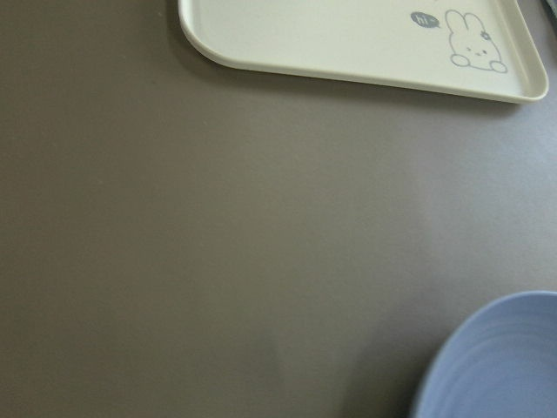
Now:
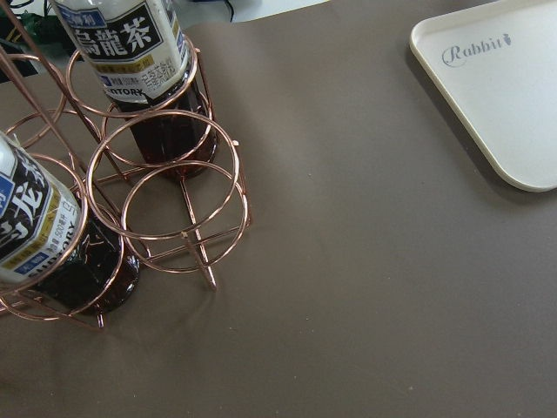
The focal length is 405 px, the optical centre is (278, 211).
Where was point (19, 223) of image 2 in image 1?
out of view
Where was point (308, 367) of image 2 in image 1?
out of view
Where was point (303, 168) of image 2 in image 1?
out of view
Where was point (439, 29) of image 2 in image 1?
out of view
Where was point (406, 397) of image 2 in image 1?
out of view
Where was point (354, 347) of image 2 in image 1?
out of view
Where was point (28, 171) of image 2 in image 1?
out of view
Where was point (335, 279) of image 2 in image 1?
out of view
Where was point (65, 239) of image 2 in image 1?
out of view
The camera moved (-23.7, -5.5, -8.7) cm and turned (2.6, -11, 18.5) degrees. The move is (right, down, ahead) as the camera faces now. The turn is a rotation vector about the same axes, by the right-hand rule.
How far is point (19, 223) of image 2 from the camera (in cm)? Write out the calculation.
In image 1: out of view, so can't triangulate
Depth ≈ 17.4 cm
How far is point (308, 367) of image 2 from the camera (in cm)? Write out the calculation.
In image 1: out of view, so can't triangulate
Depth ≈ 29.3 cm
